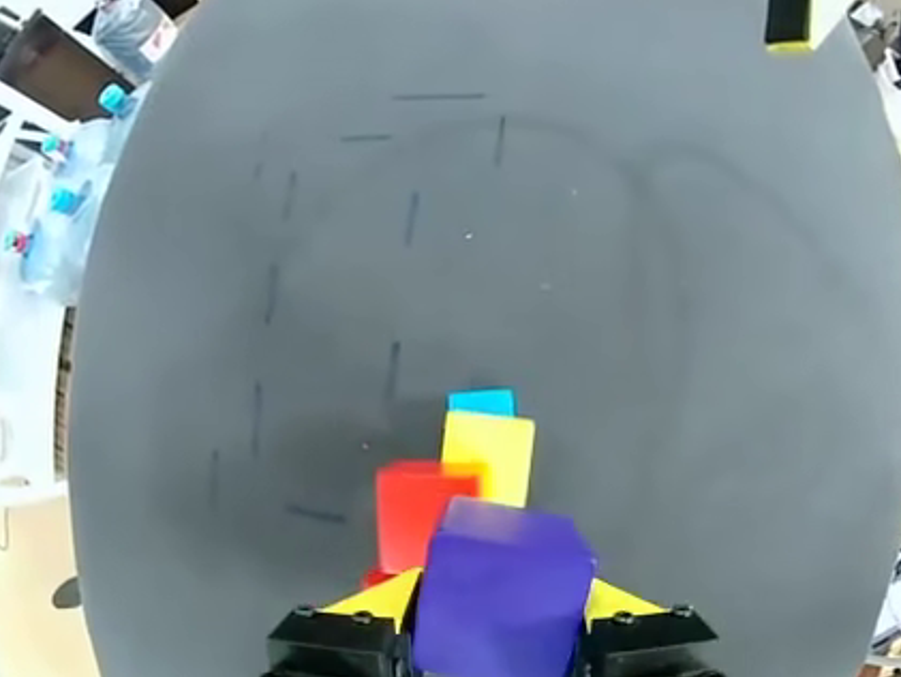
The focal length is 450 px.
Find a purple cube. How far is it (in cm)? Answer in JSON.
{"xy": [510, 570], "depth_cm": 7.6}
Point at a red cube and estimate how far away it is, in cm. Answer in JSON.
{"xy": [416, 491], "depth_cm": 12.3}
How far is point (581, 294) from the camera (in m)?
0.238
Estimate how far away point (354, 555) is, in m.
0.244
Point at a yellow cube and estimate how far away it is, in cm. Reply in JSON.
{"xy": [482, 442], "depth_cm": 15.2}
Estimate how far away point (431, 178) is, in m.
0.241
